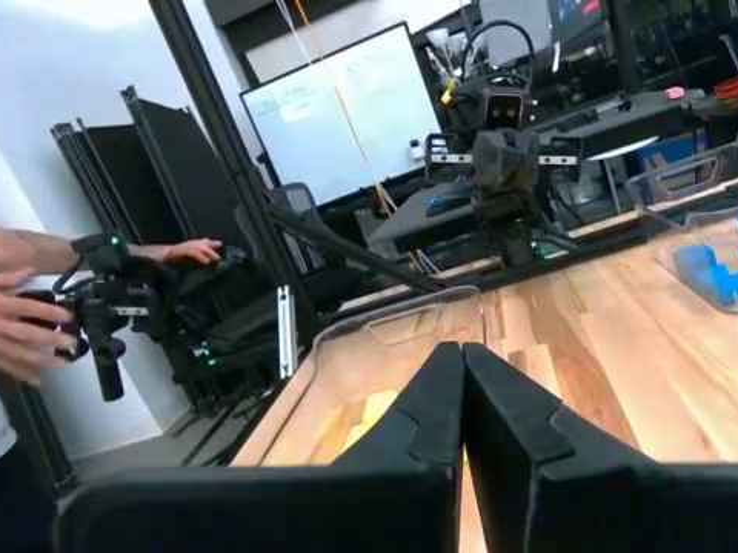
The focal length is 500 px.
Query: For this photo, is pixel (214,352) or pixel (503,354) closer to the camera?
Result: pixel (503,354)
Query: how far between pixel (503,354) and pixel (53,56)
Result: approx. 2.899 meters
Query: Compared to pixel (53,56), how much farther from the lens is pixel (339,26)?
Result: approx. 0.454 meters
Query: Can you estimate how far pixel (339,26) is from pixel (657,258)?
Result: approx. 2.902 meters
Query: which of pixel (123,286) and pixel (260,103) does the camera see from farther away
Result: pixel (260,103)
Query: Let me know the depth of pixel (657,258).
Result: approx. 0.618 meters
Query: how far away is pixel (260,103) from pixel (123,286)
Result: approx. 2.536 meters
